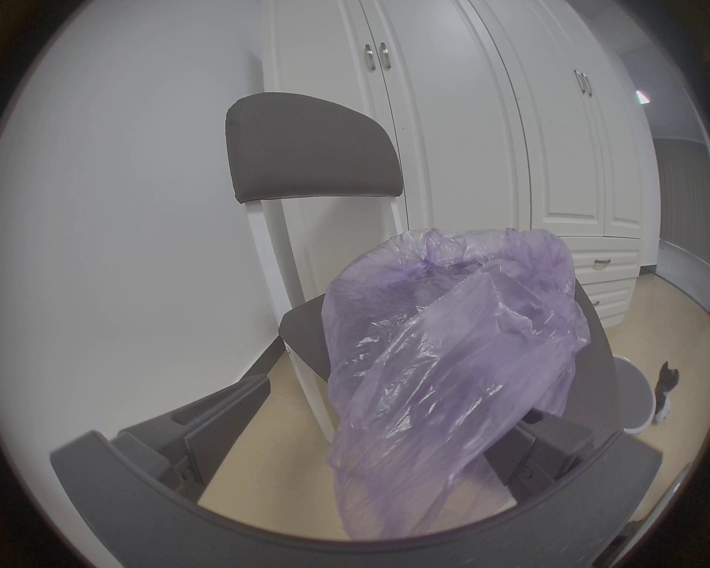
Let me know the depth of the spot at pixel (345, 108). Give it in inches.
12.4 inches
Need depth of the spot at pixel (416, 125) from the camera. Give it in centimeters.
42.7 centimeters
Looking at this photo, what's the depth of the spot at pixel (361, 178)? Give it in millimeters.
347 millimeters
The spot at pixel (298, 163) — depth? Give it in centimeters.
25.8 centimeters
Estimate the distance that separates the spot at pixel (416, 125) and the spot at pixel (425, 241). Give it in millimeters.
418 millimeters
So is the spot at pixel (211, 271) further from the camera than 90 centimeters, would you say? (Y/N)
N
